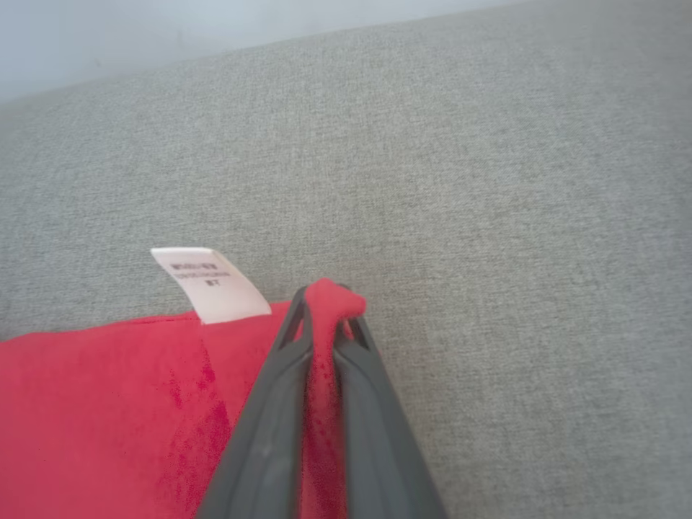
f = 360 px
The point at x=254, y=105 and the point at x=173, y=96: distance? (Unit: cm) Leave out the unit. 5.8
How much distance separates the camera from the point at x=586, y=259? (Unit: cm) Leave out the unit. 14.0
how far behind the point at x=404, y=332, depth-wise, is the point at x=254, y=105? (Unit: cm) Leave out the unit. 7.4
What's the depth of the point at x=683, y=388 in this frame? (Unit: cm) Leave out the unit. 11.6
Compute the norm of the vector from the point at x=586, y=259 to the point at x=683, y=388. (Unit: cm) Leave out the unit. 5.4
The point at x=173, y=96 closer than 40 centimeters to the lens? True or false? True
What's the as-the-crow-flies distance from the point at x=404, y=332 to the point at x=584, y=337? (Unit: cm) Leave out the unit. 6.4
